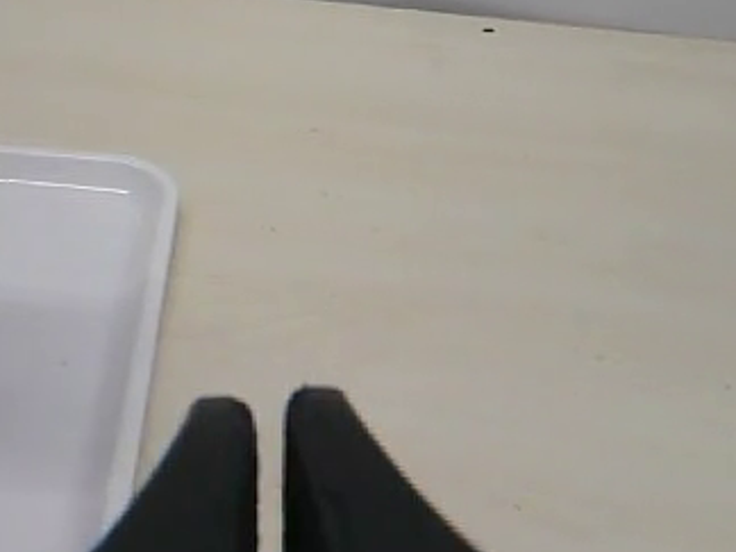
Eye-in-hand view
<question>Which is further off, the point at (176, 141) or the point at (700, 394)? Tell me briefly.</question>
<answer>The more distant is the point at (176, 141).</answer>
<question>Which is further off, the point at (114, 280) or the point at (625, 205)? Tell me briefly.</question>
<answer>The more distant is the point at (625, 205).</answer>
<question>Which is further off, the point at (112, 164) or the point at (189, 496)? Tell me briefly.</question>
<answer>The more distant is the point at (112, 164).</answer>
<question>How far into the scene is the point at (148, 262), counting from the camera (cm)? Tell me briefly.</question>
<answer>Somewhere near 44.3 centimeters.</answer>
